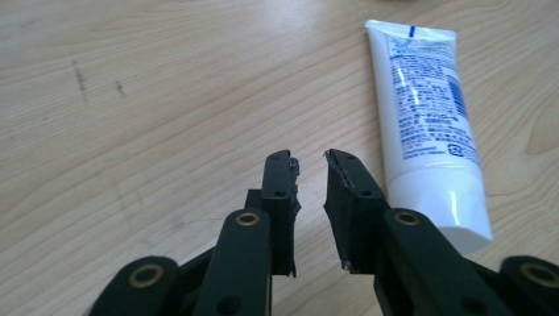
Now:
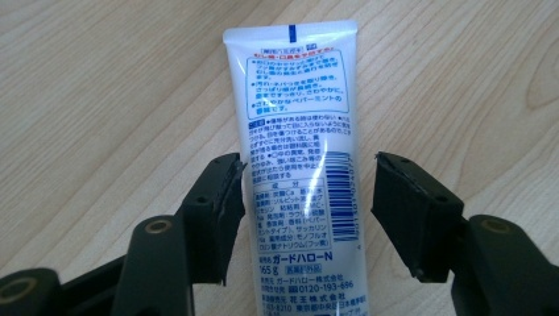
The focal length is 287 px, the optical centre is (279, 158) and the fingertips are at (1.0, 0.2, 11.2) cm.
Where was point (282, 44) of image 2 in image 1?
[404, 36]
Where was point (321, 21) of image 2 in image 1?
[433, 28]
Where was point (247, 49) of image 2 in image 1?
[383, 31]
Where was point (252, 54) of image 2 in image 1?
[387, 34]
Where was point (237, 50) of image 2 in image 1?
[377, 31]
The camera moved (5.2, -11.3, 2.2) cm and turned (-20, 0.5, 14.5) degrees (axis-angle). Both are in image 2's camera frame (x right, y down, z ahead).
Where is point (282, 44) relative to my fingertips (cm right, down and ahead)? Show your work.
Match in image 1: (404, 36)
Lens distortion: small
Without the rotation = (404, 36) rotated by (20, -0.5, -14.5) degrees = (377, -148)
Disparity in y = -148 - 44 = -192 px
Pixels from centre = -148 - 158 = -306 px
Depth = (focal length * move down - pixels from centre * move ahead) / disparity = (287 * (-11.3) - (-306) * 2.2) / (-192) = (-3243.1 - (-673.2)) / (-192) = -2569.9 / (-192) = 13.4 cm
Right of the camera = (x - centre x) * depth / focal length = (282 - 279) * 13.4 / 287 = 0.1 cm
Down from the camera = (y - centre y) * depth / focal length = (44 - 158) * 13.4 / 287 = -5.3 cm
Offset = (right, down, depth) - fingertips = (0.1, -5.3, 13.4) - (1.0, 0.2, 11.2) = (-0.9, -5.5, 2.2) cm
Between the fingers? no
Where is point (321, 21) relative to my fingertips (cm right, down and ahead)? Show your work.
Match in image 1: (433, 28)
Lens distortion: small
Without the rotation = (433, 28) rotated by (20, -0.5, -14.5) degrees = (413, -172)
Disparity in y = -172 - 21 = -193 px
Pixels from centre = -172 - 158 = -330 px
Depth = (focal length * move down - pixels from centre * move ahead) / disparity = (287 * (-11.3) - (-330) * 2.2) / (-193) = (-3243.1 - (-726)) / (-193) = -2517.1 / (-193) = 13.0 cm
Right of the camera = (x - centre x) * depth / focal length = (321 - 279) * 13.0 / 287 = 1.9 cm
Down from the camera = (y - centre y) * depth / focal length = (21 - 158) * 13.0 / 287 = -6.2 cm
Offset = (right, down, depth) - fingertips = (1.9, -6.2, 13.0) - (1.0, 0.2, 11.2) = (0.9, -6.4, 1.8) cm
Between the fingers? no
